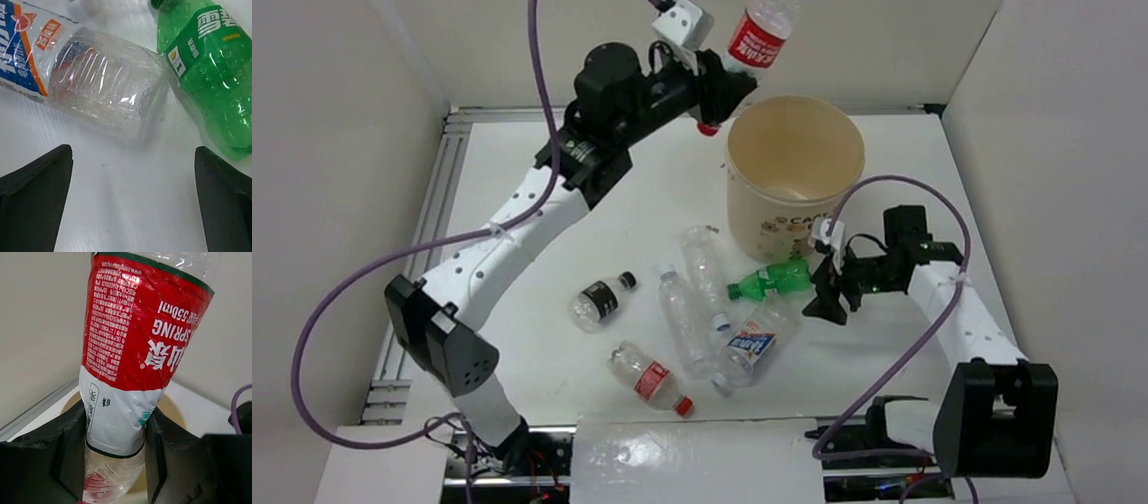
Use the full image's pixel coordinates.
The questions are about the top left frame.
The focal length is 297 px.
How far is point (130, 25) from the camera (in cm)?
25.7
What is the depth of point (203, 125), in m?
0.25
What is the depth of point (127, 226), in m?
0.24
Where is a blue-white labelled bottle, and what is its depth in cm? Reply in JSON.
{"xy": [46, 56], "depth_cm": 19.5}
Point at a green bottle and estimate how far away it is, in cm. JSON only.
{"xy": [226, 87], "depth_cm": 19.1}
